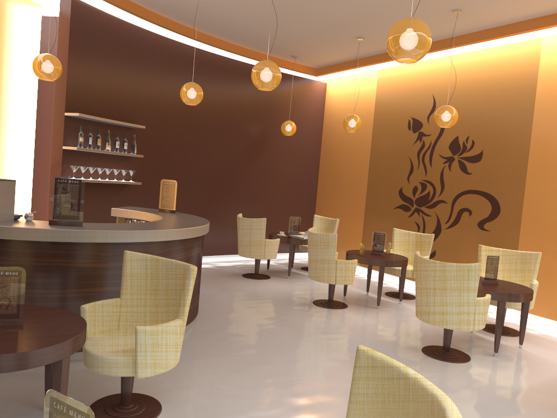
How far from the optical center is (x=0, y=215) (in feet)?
12.7

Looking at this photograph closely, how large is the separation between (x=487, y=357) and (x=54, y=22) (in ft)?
24.4

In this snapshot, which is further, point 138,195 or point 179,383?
point 138,195

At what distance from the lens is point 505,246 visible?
6944mm

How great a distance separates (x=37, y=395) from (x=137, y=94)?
525 centimetres

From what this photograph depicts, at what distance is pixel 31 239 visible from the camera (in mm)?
3705

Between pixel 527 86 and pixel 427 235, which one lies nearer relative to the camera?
pixel 527 86

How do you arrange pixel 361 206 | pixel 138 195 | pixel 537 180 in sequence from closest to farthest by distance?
pixel 537 180 < pixel 138 195 < pixel 361 206

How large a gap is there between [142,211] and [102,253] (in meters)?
2.03

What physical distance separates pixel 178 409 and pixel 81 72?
5.05 metres

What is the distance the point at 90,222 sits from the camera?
23.0 feet

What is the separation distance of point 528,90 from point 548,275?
8.43 feet

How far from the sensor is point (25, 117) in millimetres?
6756

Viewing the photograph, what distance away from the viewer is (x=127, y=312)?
3.50m

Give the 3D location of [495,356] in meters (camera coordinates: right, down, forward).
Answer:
(2.24, 1.53, 4.99)

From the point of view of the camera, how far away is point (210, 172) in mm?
8887

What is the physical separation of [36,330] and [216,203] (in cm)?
643

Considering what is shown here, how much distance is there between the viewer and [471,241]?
7.40 metres

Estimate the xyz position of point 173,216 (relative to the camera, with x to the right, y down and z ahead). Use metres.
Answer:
(-1.23, 0.09, 5.65)

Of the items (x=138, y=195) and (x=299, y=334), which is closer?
(x=299, y=334)

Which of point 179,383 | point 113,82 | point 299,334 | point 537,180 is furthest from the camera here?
point 113,82

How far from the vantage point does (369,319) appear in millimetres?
5984

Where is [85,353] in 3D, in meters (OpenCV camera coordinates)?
(-1.22, 0.91, 3.04)
